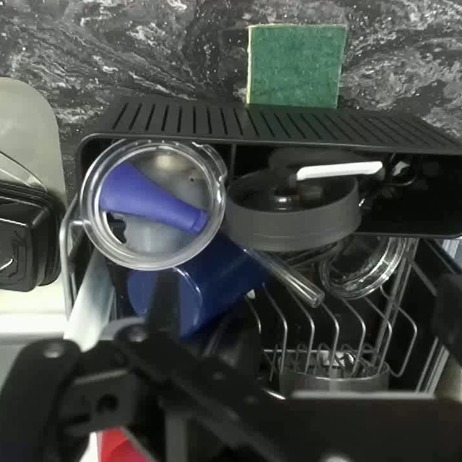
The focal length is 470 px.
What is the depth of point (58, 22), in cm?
39.2
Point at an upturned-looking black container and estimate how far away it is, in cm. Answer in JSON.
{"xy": [432, 207], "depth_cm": 32.2}
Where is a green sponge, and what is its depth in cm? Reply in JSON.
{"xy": [295, 52], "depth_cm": 40.2}
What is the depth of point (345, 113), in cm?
39.5
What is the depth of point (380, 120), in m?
0.369
